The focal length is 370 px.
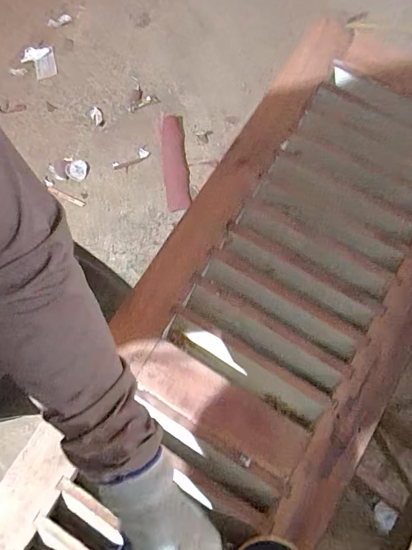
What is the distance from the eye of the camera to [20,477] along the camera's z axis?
40.9 cm

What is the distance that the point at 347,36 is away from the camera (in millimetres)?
547

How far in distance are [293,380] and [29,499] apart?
326 millimetres

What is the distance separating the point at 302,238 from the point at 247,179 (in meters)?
0.109

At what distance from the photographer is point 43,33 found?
171.7cm

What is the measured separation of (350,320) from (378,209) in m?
0.153

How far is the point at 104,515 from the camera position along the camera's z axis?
0.402 m

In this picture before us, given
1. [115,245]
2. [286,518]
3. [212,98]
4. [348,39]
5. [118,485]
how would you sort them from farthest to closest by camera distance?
[212,98], [115,245], [348,39], [286,518], [118,485]

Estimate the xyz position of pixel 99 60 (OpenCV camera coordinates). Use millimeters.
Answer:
(-470, -945, 1616)

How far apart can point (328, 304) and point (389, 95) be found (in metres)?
0.326

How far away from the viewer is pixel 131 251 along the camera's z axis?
4.383 ft

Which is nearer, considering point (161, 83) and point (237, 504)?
point (237, 504)

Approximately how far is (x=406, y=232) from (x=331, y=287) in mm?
119

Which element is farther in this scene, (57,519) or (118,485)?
(57,519)

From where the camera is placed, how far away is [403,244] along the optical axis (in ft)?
1.513

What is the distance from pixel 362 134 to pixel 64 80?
1.503 metres

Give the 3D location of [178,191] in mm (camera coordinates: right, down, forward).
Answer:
(-107, -316, 1396)

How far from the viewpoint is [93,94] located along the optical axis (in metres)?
1.537

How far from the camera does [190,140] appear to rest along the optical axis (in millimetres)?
1433

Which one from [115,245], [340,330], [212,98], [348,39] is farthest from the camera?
[212,98]

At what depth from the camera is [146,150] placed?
56.83 inches

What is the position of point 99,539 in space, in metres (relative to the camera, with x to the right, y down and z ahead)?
(-0.116, 0.287, 0.398)

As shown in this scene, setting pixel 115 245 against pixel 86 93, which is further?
pixel 86 93
